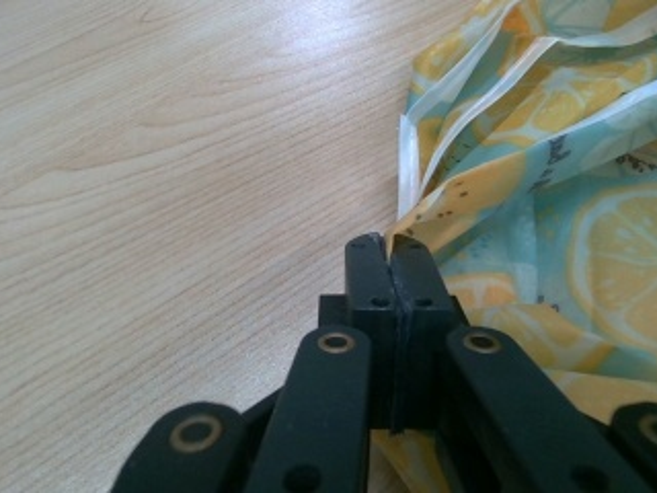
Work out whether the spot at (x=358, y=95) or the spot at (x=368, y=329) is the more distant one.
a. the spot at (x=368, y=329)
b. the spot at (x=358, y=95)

b

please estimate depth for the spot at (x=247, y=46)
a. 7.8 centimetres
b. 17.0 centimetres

b

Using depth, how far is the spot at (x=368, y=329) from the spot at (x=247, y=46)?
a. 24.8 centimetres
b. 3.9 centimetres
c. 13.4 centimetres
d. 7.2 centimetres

c

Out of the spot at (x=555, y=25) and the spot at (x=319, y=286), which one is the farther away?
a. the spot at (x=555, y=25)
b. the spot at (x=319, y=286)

a

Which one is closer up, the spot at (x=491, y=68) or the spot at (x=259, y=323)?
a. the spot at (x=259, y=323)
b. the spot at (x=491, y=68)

a

